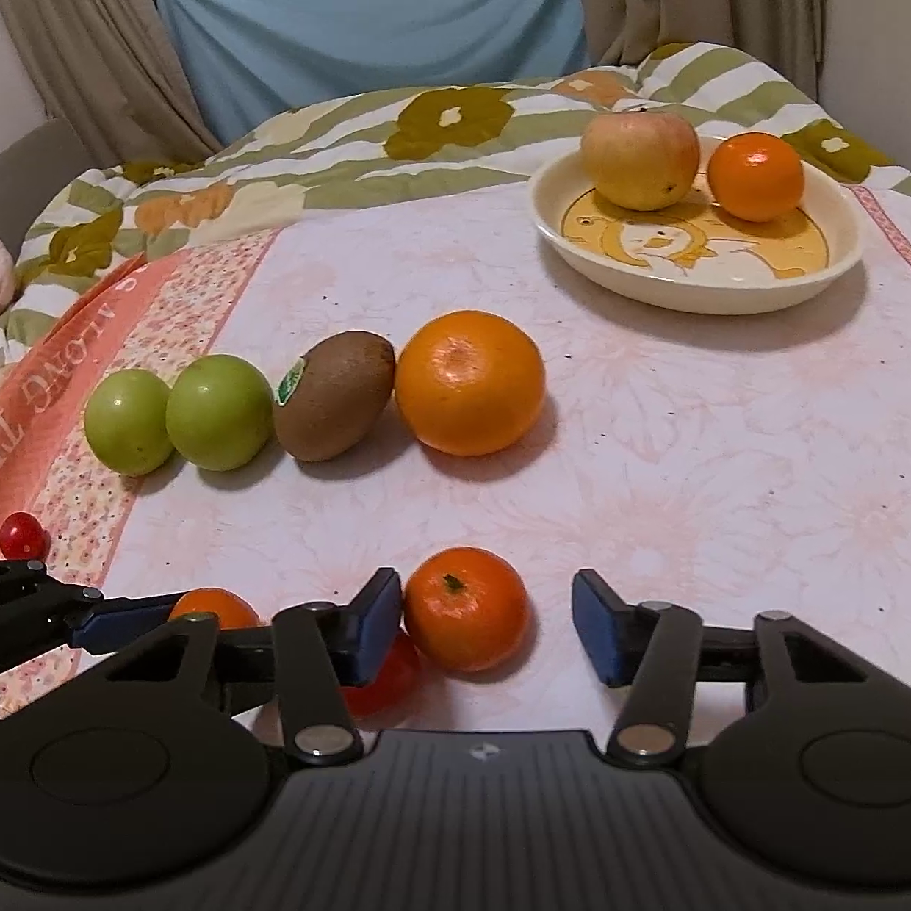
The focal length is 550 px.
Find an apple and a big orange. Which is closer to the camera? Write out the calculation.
Apple: at (219, 402), depth ≈ 21.6 cm
Big orange: at (468, 385), depth ≈ 19.4 cm
Compare the depths: 19.4 < 21.6
Answer: big orange
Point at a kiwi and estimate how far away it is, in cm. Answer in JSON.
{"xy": [333, 391], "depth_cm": 20.5}
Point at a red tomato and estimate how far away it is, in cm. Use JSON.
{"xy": [399, 674], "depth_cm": 15.1}
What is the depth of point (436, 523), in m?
0.206
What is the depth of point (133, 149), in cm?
121.1
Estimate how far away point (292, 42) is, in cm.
115.7
